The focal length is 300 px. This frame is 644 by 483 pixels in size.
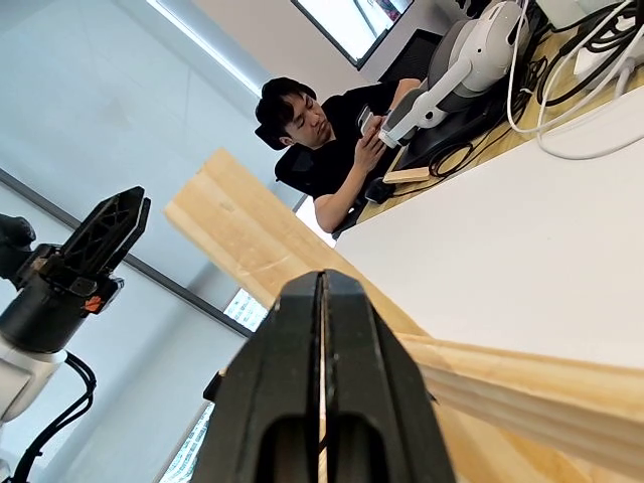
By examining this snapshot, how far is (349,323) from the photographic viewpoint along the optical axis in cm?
7.2

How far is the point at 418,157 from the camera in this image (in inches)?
23.58

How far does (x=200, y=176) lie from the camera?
4.85 inches

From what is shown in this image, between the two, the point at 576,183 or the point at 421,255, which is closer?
the point at 576,183

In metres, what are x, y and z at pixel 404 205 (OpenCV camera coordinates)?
(0.147, -0.097, 0.543)

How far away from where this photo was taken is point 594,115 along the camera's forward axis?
299 mm

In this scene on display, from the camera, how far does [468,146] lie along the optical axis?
49.5 centimetres

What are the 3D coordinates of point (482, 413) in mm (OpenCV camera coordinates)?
(45, 42, 85)

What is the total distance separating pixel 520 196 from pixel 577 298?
14.5 centimetres

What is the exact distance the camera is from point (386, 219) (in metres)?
0.56

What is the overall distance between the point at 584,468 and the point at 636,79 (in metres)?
0.37

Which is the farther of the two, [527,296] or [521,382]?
[527,296]

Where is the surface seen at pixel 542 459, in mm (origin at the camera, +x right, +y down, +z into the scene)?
(89, 80, 121)

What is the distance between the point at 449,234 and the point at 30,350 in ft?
1.35

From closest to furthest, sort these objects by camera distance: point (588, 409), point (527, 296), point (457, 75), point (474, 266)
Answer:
point (588, 409), point (527, 296), point (474, 266), point (457, 75)

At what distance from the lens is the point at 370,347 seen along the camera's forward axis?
0.218ft

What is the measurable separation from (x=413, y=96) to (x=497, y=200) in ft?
1.48

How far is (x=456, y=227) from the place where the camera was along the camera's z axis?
371 mm

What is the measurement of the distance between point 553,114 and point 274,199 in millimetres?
403

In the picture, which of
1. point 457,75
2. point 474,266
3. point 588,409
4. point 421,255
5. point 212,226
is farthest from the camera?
point 457,75

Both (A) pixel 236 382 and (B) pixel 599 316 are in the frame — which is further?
(B) pixel 599 316

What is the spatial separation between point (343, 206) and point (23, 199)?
1291 millimetres

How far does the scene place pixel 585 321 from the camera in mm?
194
